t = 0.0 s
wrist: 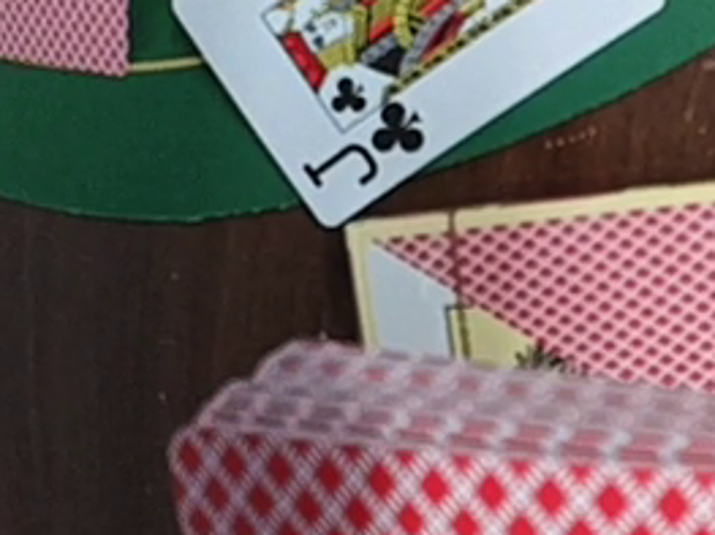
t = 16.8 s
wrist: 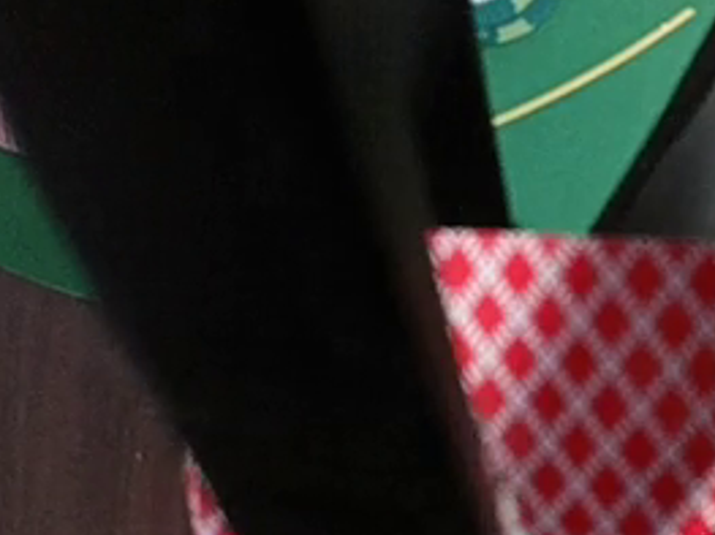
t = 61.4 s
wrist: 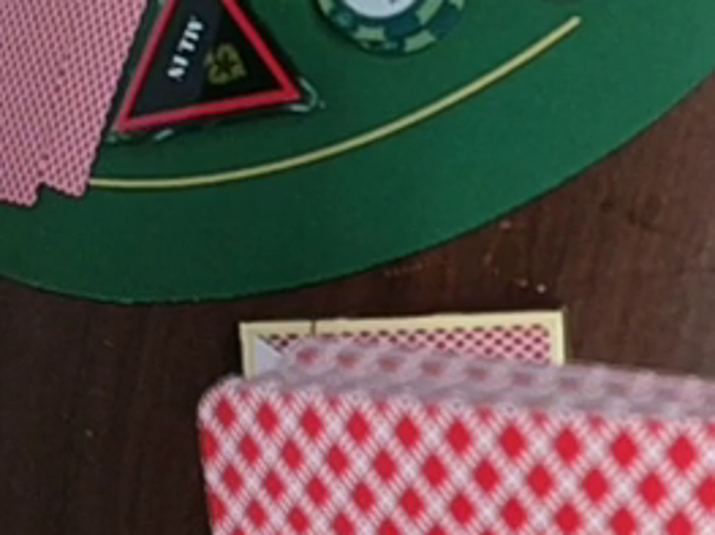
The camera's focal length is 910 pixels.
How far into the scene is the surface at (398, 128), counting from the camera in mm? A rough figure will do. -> ~262 millimetres
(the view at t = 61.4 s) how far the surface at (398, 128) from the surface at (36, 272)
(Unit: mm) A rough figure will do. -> ~130 millimetres
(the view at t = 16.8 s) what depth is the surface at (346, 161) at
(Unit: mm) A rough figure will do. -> ~29 millimetres
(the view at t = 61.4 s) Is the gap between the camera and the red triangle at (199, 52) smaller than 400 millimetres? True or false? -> true
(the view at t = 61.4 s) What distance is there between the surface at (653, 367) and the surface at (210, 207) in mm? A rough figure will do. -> ~140 millimetres
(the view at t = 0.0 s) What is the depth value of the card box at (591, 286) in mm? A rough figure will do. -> ~166 millimetres
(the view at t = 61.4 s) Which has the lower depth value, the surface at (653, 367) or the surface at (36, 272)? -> the surface at (653, 367)
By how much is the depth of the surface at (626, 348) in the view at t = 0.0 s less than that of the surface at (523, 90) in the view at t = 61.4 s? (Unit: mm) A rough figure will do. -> 88 millimetres
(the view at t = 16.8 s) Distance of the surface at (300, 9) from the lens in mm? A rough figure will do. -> ~28 millimetres
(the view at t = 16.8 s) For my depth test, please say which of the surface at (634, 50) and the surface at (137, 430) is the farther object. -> the surface at (137, 430)
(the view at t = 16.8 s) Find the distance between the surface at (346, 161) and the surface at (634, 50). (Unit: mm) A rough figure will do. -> ~208 millimetres
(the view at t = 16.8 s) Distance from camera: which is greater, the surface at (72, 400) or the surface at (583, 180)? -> the surface at (72, 400)
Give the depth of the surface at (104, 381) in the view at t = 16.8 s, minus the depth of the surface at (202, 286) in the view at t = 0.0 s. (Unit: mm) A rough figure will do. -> 52 millimetres
